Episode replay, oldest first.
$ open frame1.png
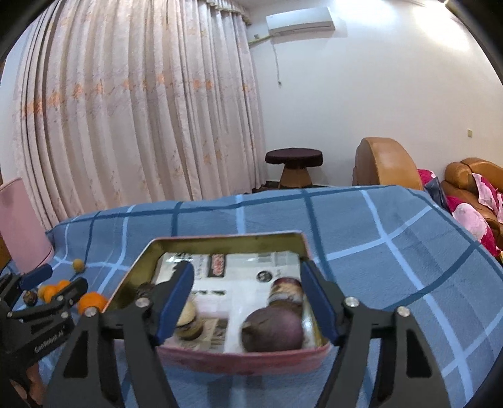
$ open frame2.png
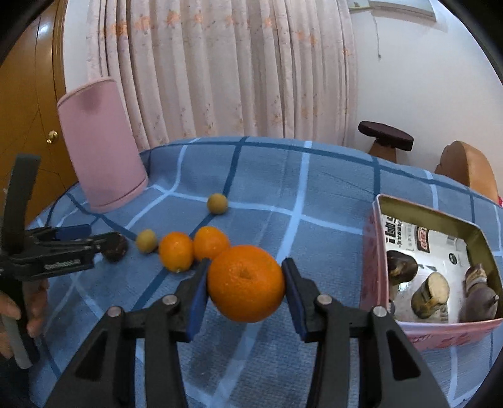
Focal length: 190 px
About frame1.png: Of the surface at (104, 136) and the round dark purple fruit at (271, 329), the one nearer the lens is the round dark purple fruit at (271, 329).
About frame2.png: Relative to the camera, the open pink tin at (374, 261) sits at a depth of 0.13 metres.
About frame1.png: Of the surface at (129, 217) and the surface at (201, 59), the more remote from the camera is the surface at (201, 59).
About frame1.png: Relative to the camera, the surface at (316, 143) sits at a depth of 2.15 metres.
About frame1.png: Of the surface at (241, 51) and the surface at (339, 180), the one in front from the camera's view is the surface at (241, 51).
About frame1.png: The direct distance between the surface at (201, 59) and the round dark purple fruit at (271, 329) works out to 1.90 metres.
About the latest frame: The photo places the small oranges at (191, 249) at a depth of 0.17 metres.
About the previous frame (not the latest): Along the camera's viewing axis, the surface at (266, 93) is 2.09 metres out.
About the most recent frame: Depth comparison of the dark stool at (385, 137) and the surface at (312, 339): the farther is the dark stool at (385, 137).
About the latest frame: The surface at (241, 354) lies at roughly 0.11 metres from the camera.
